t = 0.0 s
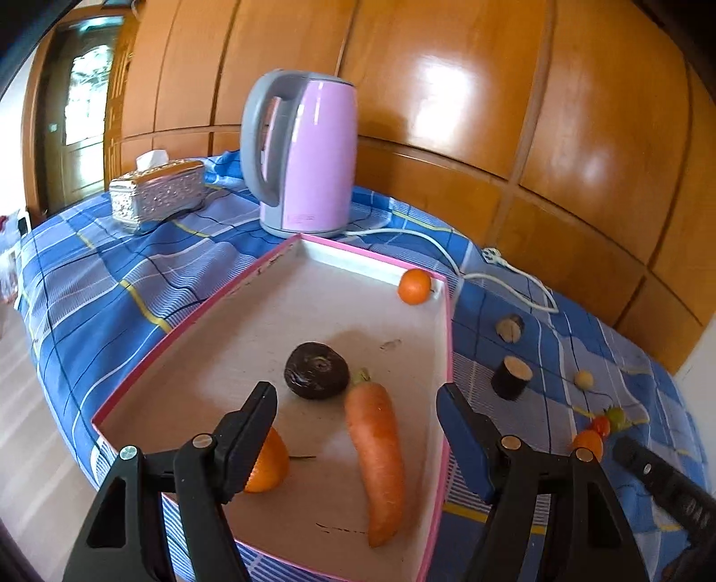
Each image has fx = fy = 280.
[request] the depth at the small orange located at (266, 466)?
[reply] 4.2 inches
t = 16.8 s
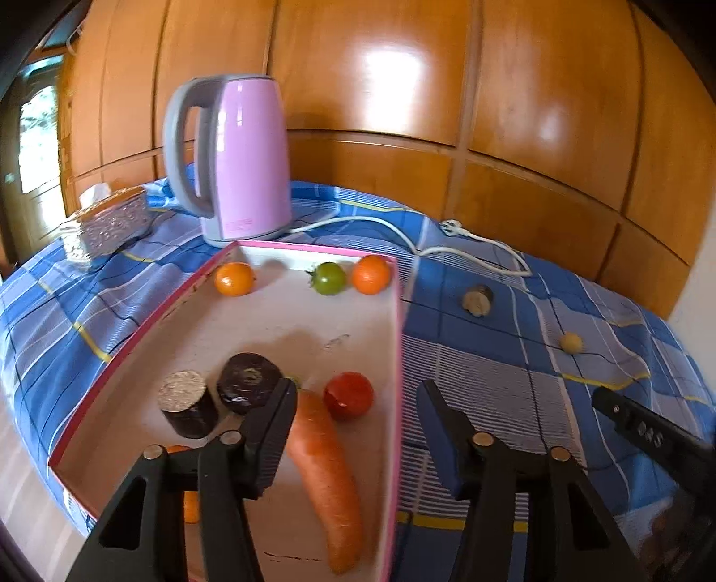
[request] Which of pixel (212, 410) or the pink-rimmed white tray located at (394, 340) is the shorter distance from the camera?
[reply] pixel (212, 410)
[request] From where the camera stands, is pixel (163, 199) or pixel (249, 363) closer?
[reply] pixel (249, 363)
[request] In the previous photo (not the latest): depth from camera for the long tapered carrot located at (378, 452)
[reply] 5.2 inches
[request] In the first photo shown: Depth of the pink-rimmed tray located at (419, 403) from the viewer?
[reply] 7.6 inches
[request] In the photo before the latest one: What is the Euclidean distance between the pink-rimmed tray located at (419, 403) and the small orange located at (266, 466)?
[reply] 4.9 inches
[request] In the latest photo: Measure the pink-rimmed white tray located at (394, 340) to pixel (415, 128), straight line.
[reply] 16.0 inches
